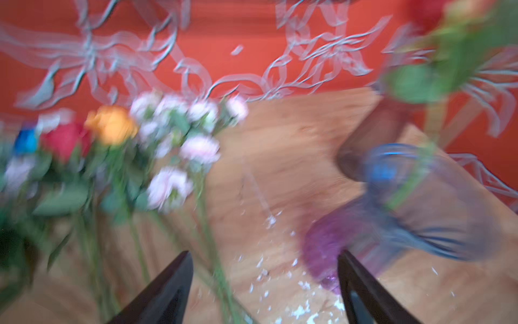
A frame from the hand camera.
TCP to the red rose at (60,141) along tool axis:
0.18 m
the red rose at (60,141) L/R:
left
